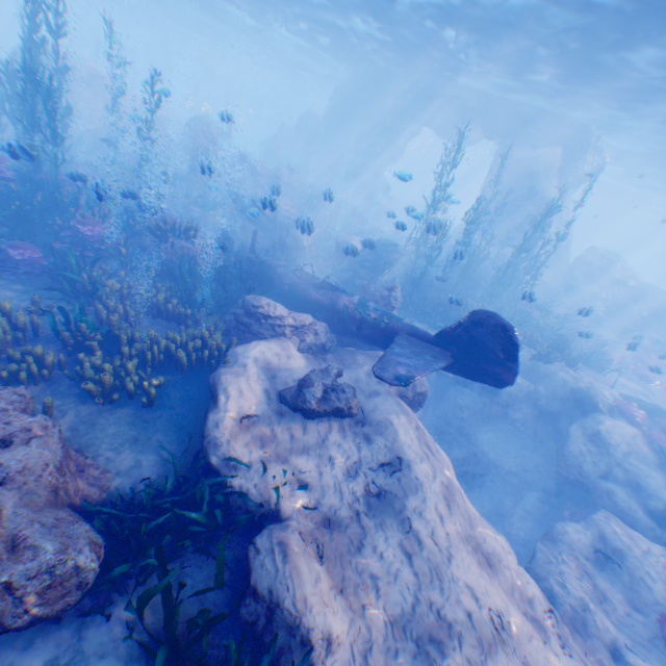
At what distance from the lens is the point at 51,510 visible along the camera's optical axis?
4.09 metres

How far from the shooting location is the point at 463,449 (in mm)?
15547

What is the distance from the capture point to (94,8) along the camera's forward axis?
185 ft

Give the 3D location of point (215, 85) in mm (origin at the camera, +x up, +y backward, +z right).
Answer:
(41562, -56000, -19688)

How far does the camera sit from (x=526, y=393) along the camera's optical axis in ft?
47.5

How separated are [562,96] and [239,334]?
25272 millimetres

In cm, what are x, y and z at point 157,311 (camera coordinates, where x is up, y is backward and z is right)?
(61, -946, -498)

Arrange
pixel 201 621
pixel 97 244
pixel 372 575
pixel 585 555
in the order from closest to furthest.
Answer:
pixel 201 621, pixel 372 575, pixel 585 555, pixel 97 244

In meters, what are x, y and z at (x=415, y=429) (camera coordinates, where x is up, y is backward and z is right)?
(-2.22, -7.68, 1.91)

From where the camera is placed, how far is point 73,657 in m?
3.49

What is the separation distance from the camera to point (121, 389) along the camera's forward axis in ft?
22.9

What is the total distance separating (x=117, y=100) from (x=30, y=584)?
19564 mm

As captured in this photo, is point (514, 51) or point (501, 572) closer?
point (501, 572)

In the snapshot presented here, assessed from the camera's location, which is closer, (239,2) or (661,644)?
(661,644)

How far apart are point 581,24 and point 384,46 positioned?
47.7ft

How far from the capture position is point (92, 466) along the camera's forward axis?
17.8ft

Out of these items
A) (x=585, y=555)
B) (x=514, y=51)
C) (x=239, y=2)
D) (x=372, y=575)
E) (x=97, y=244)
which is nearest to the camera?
(x=372, y=575)

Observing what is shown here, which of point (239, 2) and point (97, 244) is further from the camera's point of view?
point (239, 2)

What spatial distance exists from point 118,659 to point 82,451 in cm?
326

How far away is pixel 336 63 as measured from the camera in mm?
33406

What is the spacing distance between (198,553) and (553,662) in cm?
527

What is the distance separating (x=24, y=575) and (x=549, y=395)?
16.6 metres

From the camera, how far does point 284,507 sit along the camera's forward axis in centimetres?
557
